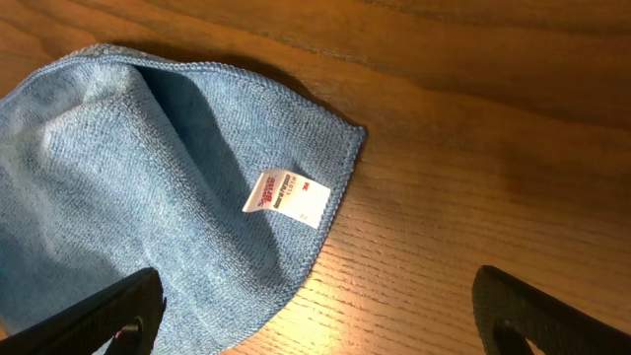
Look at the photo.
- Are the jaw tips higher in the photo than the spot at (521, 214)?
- No.
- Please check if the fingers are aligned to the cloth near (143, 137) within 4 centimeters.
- No.
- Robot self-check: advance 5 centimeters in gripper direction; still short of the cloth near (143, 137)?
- Yes.
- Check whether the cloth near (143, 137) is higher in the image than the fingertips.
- Yes.
